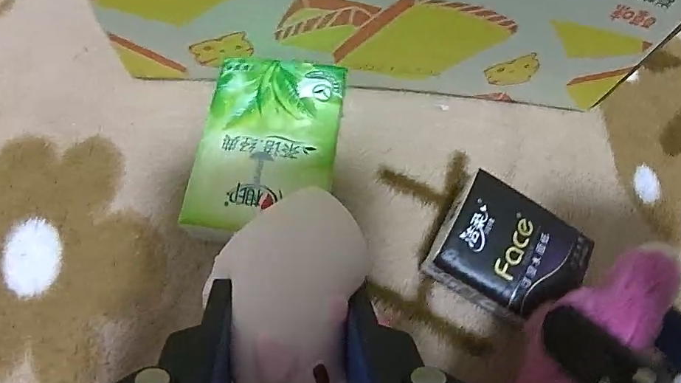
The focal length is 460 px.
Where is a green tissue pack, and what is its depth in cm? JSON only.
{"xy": [272, 125], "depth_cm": 17.2}
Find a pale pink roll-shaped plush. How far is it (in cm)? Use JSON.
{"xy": [296, 266], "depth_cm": 10.7}
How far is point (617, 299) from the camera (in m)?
0.118
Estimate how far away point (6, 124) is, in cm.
20.5
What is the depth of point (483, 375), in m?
0.165
